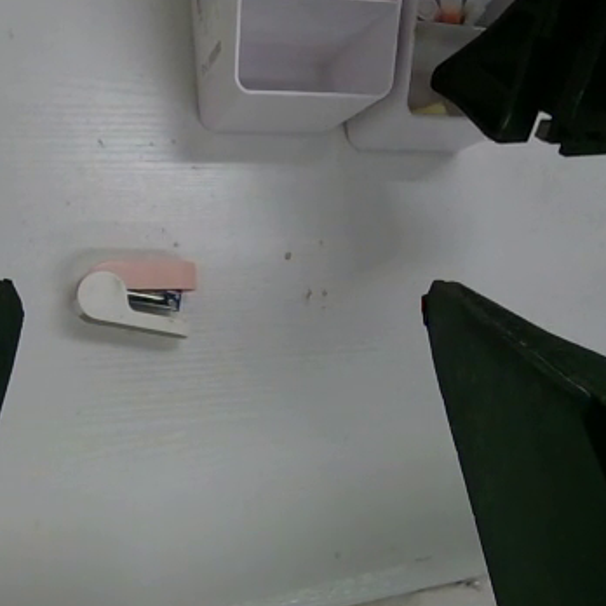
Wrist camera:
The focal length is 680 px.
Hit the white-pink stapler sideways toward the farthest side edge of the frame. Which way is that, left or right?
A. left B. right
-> B
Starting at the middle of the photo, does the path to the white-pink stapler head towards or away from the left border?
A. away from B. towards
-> B
